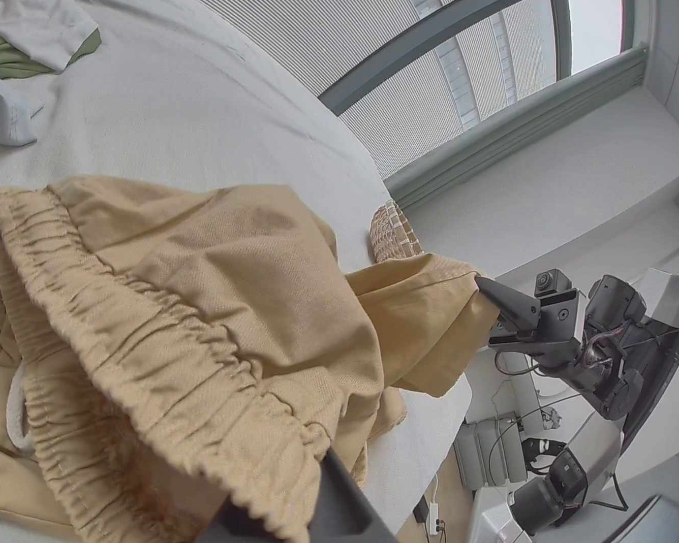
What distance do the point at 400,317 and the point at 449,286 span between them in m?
0.05

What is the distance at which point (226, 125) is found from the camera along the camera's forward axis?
1.057 feet

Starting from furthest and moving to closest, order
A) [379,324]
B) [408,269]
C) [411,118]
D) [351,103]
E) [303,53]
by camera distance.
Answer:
[411,118] → [351,103] → [303,53] → [408,269] → [379,324]

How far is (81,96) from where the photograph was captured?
0.14 metres

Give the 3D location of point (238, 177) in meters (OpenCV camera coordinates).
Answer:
(-0.117, -0.115, 0.292)

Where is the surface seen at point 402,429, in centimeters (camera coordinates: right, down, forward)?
(10.4, 23.7, 36.1)

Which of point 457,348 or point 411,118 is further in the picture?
point 411,118

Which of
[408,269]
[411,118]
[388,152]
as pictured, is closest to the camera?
[408,269]

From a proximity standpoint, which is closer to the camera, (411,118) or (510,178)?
(411,118)

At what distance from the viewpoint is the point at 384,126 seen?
1.48 m

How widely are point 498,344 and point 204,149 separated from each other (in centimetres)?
38.9

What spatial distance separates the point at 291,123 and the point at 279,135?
0.422ft

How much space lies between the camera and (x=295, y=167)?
0.45 meters

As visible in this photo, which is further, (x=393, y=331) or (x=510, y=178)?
(x=510, y=178)

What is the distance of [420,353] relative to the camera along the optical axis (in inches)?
8.68

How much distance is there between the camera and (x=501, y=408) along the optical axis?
6.912 ft

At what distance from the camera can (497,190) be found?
1.81 metres

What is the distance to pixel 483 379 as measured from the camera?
2.25 m

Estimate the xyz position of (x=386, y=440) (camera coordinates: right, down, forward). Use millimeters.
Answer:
(69, 219, 308)

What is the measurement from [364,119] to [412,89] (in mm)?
320

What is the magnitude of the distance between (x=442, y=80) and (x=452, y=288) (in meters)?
1.59

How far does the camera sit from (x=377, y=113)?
1394 mm

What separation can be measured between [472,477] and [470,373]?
942 millimetres
